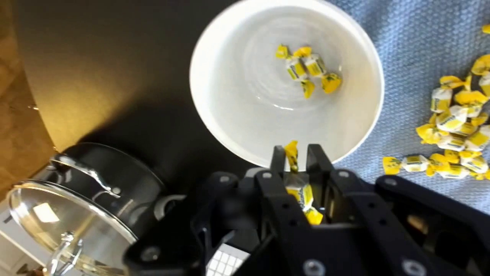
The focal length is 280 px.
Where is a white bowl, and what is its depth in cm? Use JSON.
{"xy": [245, 126], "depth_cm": 29.6}
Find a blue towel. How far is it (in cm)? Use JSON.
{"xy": [405, 50], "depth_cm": 25.5}
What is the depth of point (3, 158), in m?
2.186
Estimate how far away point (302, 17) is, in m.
0.248
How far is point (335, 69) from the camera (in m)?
0.270
